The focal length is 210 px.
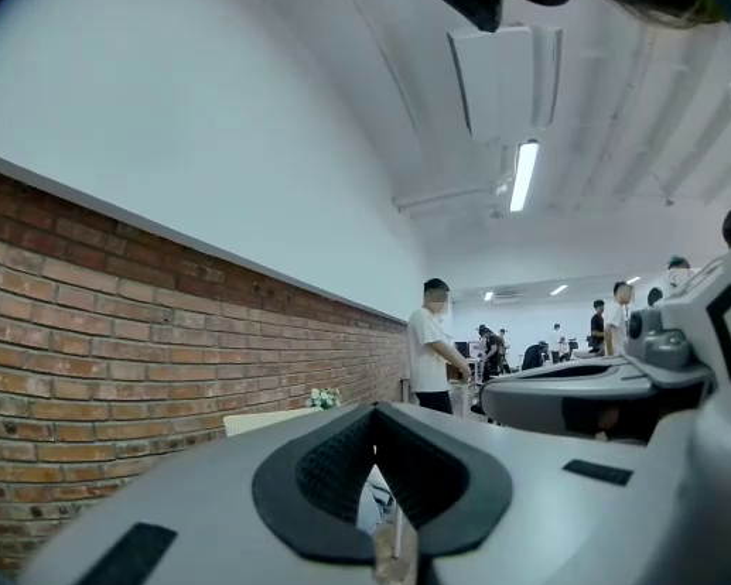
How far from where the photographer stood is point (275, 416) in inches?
25.60

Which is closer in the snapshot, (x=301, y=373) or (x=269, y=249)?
(x=269, y=249)

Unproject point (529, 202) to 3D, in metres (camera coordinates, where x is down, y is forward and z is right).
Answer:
(-1.480, 2.772, 2.612)

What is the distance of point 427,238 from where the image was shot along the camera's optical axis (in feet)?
12.038

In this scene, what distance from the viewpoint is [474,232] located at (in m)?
3.409

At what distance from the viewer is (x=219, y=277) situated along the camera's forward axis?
0.705m

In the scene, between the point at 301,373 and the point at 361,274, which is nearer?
the point at 301,373

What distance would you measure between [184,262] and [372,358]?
1511 mm

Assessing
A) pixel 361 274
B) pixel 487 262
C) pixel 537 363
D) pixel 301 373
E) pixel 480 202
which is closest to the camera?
pixel 301 373

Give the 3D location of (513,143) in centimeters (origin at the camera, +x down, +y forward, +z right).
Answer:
(-132.1, 141.2, 127.2)

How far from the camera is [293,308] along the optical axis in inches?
40.71

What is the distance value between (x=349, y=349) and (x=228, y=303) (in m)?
0.913

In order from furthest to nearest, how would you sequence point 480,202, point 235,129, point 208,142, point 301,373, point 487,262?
point 487,262 → point 480,202 → point 301,373 → point 235,129 → point 208,142

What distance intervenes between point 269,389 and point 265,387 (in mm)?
26

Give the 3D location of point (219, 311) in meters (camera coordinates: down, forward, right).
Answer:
(0.065, 0.693, -0.532)

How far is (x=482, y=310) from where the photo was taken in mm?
4333

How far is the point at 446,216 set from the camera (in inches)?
121.97

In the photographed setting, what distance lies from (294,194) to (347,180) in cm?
61.0

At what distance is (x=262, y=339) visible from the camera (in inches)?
33.24

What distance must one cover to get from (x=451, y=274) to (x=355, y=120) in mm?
2802

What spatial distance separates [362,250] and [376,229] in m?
0.392

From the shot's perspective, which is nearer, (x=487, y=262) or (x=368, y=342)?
(x=368, y=342)

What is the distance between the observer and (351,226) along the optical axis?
1.378 meters
